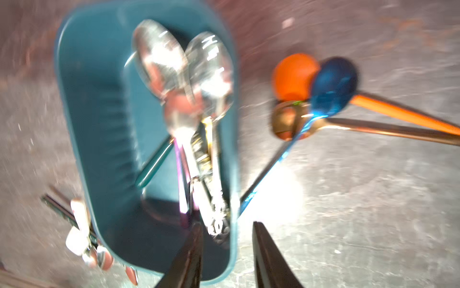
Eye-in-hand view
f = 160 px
Question: If the camera panned left, would the blue spoon at (333,84)'s distance from the centre of the view grow?
Answer: yes

Question: Turned upside down, would this picture show the blue spoon at (333,84) on the gripper's right?
Answer: no

Question: Suppose a half-photo thumbnail must include the part of the storage box at (82,125). Which half, right or left, should it show?
Answer: left

